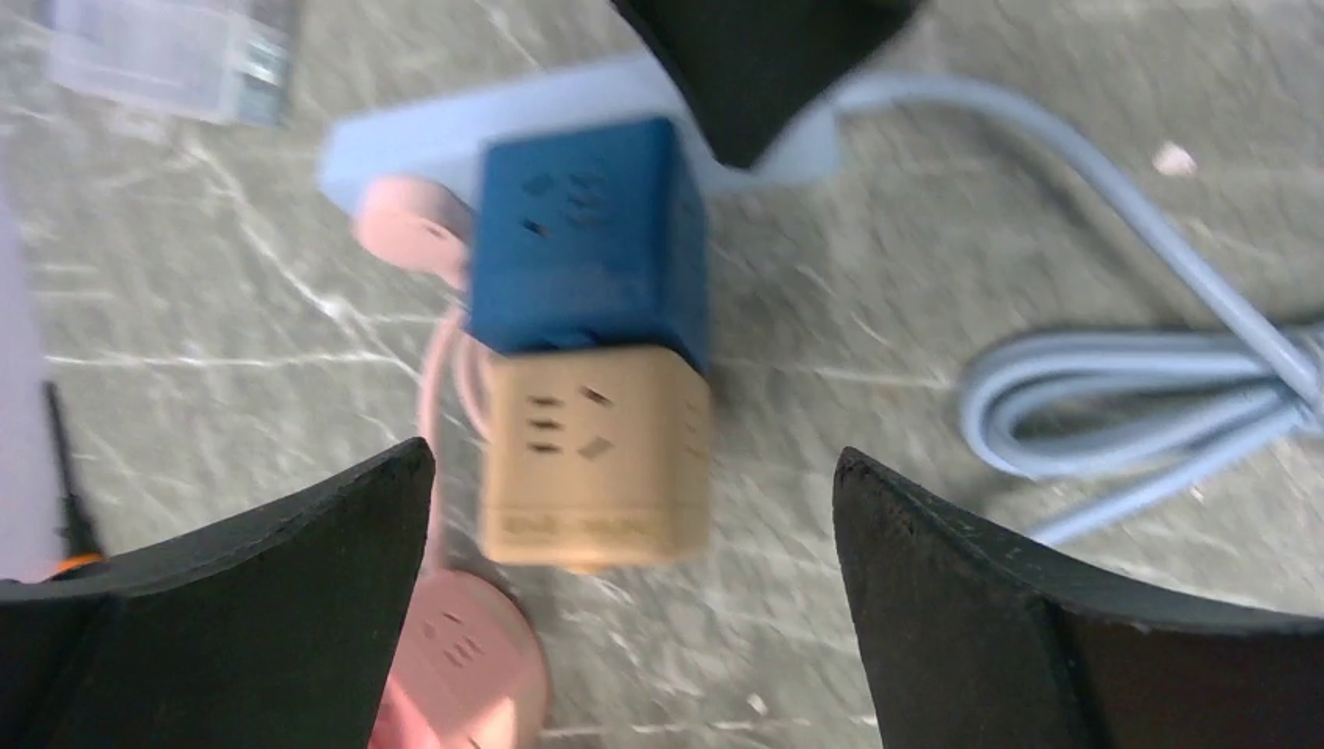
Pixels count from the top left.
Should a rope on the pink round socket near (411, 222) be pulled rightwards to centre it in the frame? yes
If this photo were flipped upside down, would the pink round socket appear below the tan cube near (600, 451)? yes
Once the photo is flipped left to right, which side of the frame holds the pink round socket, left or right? right
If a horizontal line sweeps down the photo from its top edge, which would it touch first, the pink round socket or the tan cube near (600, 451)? the pink round socket
